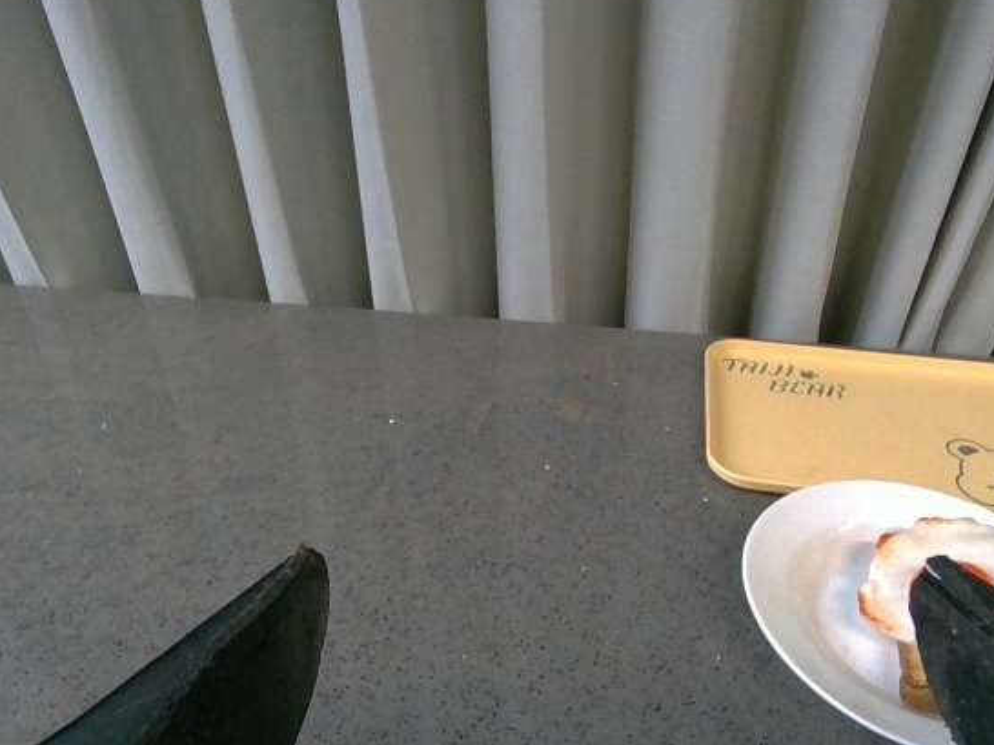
**Question:** Which way and how far, horizontally and vertically, to line the fingers up with the plate at 812,585? (in centimeters) Positive means right and up.
**Answer:** [14.5, -22.5]

**Question:** depth from camera for the plate at 812,585
(in centimeters)
**Answer:** 42.3

